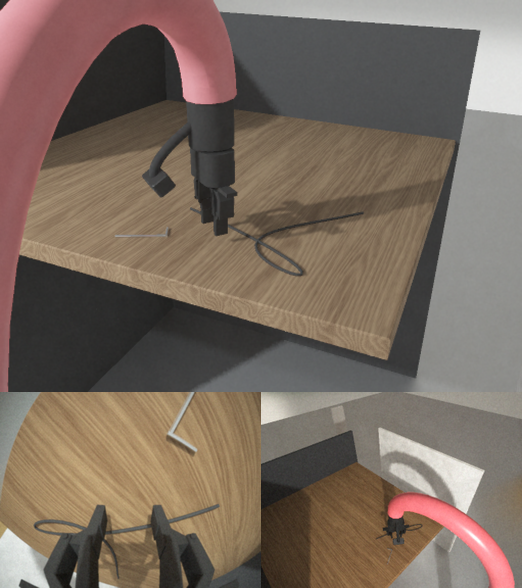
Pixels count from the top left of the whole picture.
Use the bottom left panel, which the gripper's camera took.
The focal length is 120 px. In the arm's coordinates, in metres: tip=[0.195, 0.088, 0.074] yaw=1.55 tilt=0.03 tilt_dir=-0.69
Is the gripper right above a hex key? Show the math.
Hex key: pixel (177, 422)
Going straight down, the gripper lands at: (129, 503)
Error right in the picture ≈ 0.033 m
Error up in the picture ≈ 0.075 m
Picture right, in the arm's axes = (cos(yaw), sin(yaw)) = (cos(1.55), sin(1.55)) = (0.021, 1.000)
Picture up, in the arm's axes = (-sin(yaw), cos(yaw)) = (-1.000, 0.021)
Move = error right · picture right + error up · picture up = 0.033 · (0.021, 1.000) + 0.075 · (-1.000, 0.021) = (-0.074, 0.035) m
Goal = tip + move = (0.195, 0.088) + (-0.074, 0.035) = (0.121, 0.123) m
Length of the move = √((-0.074)² + 0.035²) = 0.082 m
Lined up (within 0.02 m)? 0.082 ≥ 0.02, so no
